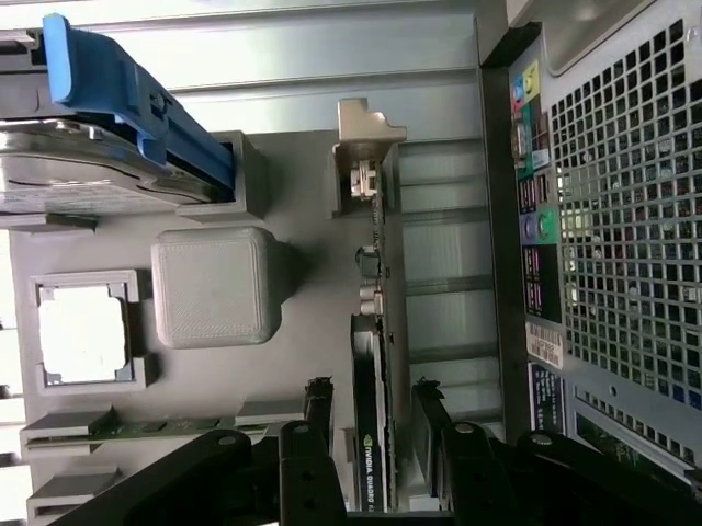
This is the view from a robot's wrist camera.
What depth does the camera see the gpu near 378,274 at? No need to be exact. Don't use digits.
Answer: Seventeen centimetres
What depth does the camera see pixel 346,263 at? No need to be exact. Don't use digits.
Answer: Twenty-four centimetres
Which is nearer in depth, pixel 29,96 or pixel 629,107?
Answer: Pixel 29,96
How far away from the viewer does pixel 508,241 sit? No need to be exact. Don't use digits.
Answer: Twenty-three centimetres
